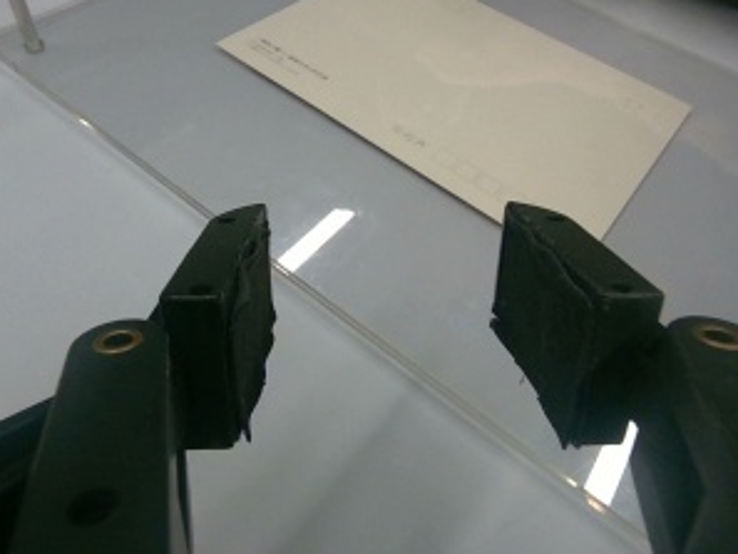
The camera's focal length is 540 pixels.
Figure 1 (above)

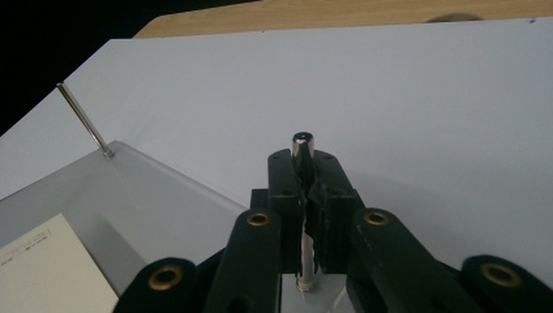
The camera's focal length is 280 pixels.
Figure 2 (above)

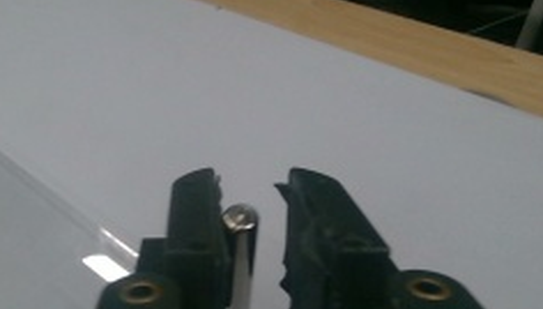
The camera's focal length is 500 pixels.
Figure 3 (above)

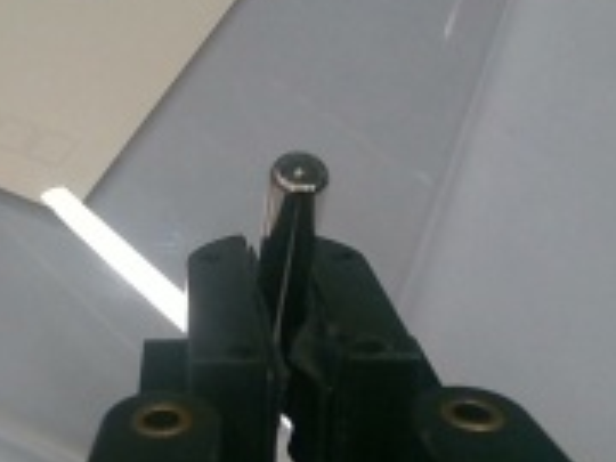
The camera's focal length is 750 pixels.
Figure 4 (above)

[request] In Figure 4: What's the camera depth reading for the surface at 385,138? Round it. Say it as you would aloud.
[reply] Eighteen centimetres.
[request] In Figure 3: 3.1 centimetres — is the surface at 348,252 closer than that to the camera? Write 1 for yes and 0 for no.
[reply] 0
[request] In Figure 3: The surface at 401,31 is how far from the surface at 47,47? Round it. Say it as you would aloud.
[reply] Twenty-two centimetres.
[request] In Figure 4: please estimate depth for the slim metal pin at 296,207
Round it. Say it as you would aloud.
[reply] Nine centimetres.
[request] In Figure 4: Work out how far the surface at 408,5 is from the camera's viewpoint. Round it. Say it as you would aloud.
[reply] Twenty-two centimetres.
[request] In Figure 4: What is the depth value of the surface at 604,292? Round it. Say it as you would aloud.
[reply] Sixteen centimetres.
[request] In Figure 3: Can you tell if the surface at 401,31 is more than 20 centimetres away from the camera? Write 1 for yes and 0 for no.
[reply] 1
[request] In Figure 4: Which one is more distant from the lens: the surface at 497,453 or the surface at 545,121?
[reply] The surface at 545,121.
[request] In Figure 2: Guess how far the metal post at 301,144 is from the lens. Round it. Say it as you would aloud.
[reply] Nine centimetres.
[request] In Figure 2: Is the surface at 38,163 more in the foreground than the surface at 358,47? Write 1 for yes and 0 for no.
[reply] 0
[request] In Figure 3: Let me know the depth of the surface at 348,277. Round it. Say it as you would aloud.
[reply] Eight centimetres.
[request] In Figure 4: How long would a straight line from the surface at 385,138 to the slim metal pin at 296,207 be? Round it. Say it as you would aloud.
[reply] Ten centimetres.
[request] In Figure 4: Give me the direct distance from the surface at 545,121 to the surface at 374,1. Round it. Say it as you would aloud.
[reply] Six centimetres.
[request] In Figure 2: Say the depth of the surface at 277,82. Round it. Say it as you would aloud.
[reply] Twenty-two centimetres.
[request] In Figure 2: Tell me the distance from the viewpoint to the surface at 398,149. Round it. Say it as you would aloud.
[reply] Fourteen centimetres.
